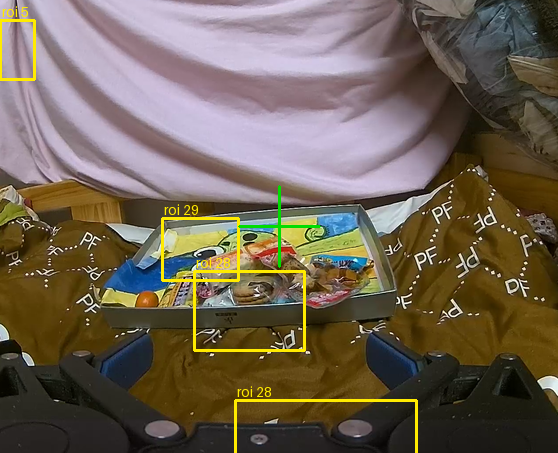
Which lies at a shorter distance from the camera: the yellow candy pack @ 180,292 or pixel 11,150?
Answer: the yellow candy pack @ 180,292
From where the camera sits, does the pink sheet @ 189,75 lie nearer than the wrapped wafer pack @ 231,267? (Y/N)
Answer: N
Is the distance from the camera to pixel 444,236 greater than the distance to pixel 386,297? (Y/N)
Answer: Y
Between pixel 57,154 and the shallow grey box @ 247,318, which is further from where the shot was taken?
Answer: pixel 57,154
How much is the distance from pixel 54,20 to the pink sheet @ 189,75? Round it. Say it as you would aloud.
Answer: thirty-six centimetres
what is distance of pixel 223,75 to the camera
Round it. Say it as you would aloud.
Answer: fifty-five centimetres
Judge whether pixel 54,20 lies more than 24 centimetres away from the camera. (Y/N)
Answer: Y
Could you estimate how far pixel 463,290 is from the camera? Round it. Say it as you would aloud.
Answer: thirty-three centimetres
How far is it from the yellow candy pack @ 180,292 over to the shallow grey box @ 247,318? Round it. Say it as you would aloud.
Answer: eleven centimetres
